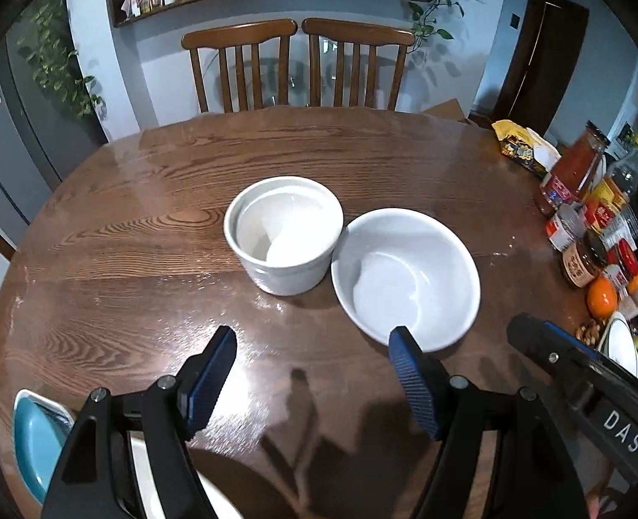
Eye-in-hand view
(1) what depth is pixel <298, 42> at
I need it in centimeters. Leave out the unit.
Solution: 78.4
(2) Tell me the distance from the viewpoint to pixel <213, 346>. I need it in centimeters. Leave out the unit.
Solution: 9.4
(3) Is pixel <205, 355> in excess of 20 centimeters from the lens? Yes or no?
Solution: No
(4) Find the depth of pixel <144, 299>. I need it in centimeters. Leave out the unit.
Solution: 19.8
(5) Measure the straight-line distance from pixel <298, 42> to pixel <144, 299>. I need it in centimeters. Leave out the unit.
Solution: 110.1
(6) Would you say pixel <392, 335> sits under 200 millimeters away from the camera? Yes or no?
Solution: Yes
